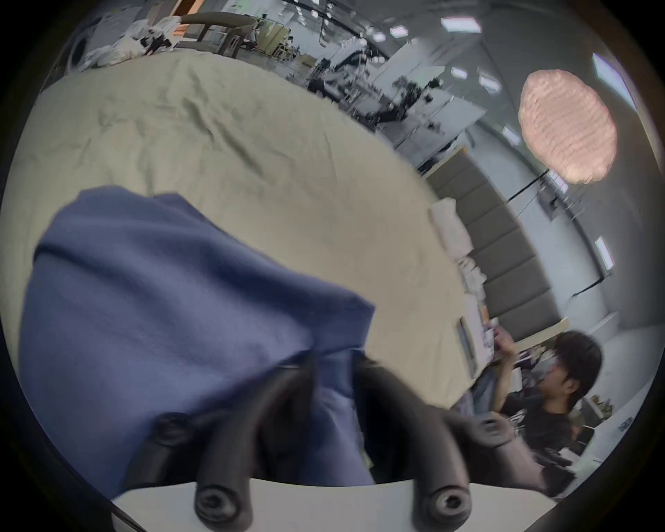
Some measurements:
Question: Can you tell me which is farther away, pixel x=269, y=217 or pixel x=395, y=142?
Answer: pixel x=395, y=142

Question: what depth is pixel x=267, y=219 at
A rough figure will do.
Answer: 18 cm

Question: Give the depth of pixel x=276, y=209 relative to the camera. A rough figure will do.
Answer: 19 cm

